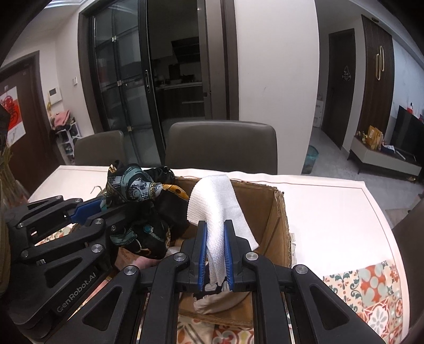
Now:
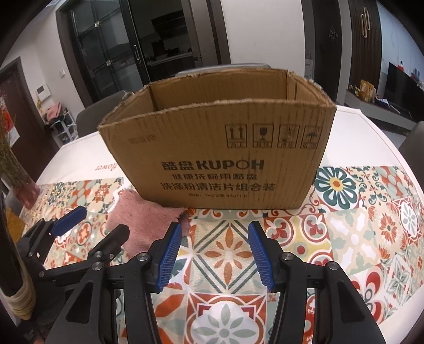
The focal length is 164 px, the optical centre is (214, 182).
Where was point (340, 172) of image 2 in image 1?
hidden
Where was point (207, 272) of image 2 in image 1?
out of view
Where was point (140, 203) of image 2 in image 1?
hidden
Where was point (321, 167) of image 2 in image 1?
hidden
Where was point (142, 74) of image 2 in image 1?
[150, 101]
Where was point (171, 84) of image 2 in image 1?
hidden
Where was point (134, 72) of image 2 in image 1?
[143, 97]
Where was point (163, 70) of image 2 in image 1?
[175, 95]
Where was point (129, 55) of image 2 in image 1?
[139, 79]
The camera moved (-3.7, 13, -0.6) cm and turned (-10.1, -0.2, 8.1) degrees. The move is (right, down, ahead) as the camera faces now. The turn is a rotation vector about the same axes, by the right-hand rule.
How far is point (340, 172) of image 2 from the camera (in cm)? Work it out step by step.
Same point in image 1: hidden, so can't triangulate
Estimated depth ≈ 23.0 cm
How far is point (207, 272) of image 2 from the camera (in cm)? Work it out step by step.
Same point in image 1: out of view, so can't triangulate
Estimated depth ≈ 17.2 cm
